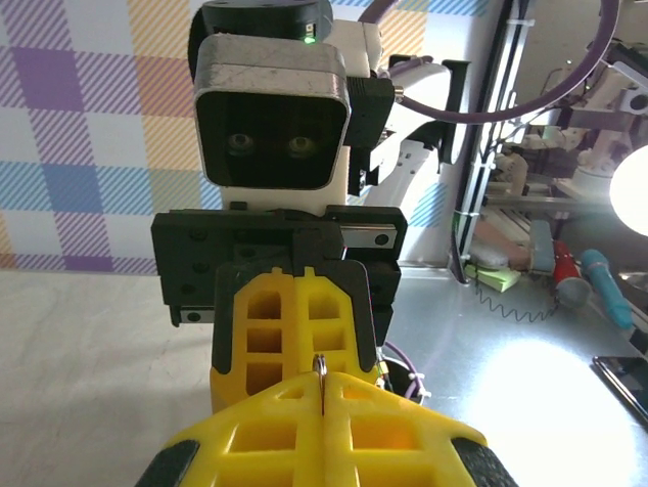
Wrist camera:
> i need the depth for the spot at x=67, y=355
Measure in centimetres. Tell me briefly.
Maybe 50.2 cm.
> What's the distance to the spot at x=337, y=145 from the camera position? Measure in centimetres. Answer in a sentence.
The camera is 11.6 cm from the spot at x=337, y=145.
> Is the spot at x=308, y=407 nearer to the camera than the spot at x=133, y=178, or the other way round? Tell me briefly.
Going with the spot at x=308, y=407.
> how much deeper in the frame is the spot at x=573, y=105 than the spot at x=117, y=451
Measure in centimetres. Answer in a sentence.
The gap is 26.9 cm.
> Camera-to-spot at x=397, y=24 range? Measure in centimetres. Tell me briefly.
Depth: 60.3 cm.
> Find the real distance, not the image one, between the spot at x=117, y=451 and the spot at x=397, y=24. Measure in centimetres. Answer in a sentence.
That's roughly 65.9 cm.
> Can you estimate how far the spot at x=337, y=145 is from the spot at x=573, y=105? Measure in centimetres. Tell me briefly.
About 71.2 cm.
